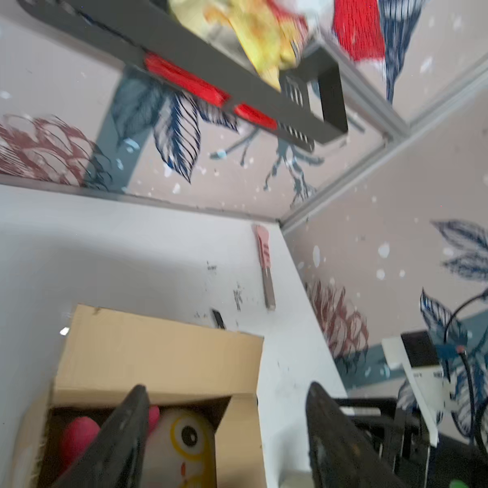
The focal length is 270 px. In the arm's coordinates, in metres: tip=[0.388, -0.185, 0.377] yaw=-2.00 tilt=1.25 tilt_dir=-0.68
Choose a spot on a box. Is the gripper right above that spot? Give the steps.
Box: pixel (196, 367)
Where the gripper would land: (33, 462)
Gap right in the picture ≈ 0.105 m
Gap up in the picture ≈ 0.074 m
Picture right, in the arm's axes = (cos(yaw), sin(yaw)) = (cos(-2.00), sin(-2.00)) = (-0.416, -0.909)
Picture up, in the arm's axes = (-sin(yaw), cos(yaw)) = (0.909, -0.416)
Move = gap right × picture right + gap up × picture up = 0.105 × (-0.416, -0.909) + 0.074 × (0.909, -0.416) = (0.024, -0.126) m
Goal = tip + move = (0.388, -0.185) + (0.024, -0.126) = (0.412, -0.311) m
Length of the move = √(0.024² + (-0.126)²) = 0.128 m
Lined up (within 0.02 m)? 0.128 ≥ 0.02, so no
